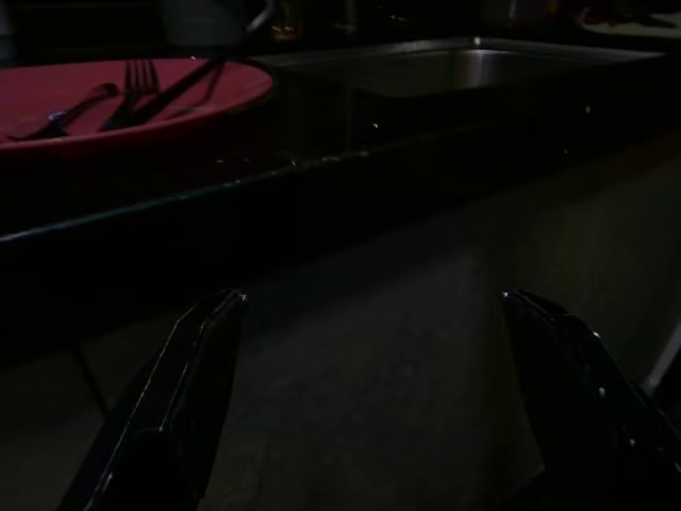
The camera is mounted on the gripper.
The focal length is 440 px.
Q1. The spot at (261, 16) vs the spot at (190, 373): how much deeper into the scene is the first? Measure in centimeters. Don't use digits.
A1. Fifty-one centimetres.

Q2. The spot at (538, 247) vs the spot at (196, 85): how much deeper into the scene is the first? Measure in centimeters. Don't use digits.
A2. Twelve centimetres.

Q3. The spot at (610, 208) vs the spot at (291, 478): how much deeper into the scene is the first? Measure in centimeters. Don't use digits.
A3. Twelve centimetres.

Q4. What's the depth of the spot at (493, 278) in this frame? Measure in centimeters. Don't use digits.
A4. Thirty-eight centimetres.

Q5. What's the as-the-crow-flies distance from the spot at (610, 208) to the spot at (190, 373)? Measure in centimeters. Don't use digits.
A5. Fifty centimetres.

